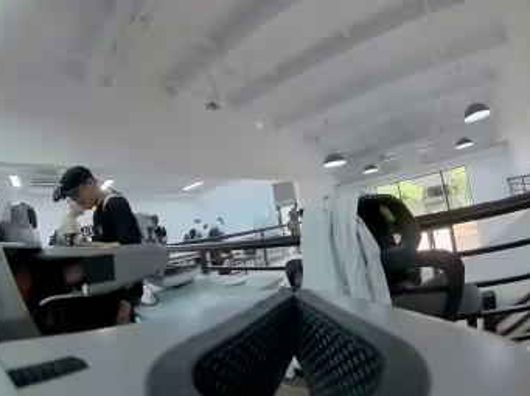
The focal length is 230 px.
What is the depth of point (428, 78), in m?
3.98
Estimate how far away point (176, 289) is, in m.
1.72
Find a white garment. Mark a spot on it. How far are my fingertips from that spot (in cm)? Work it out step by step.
Where the fingertips would meet: pixel (277, 291), depth ≈ 10.7 cm
White garment: pixel (341, 243), depth ≈ 49.3 cm
Ahead = object depth − fingertip depth = 49.3 − 10.7 = 38.6 cm
Right of the fingertips ≈ 11.3 cm
Down from the fingertips ≈ 8.2 cm
Distance = √(ahead² + right² + down²) = √(38.6² + 11.3² + 8.2²) = 41.0 cm
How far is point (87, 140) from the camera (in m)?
2.92
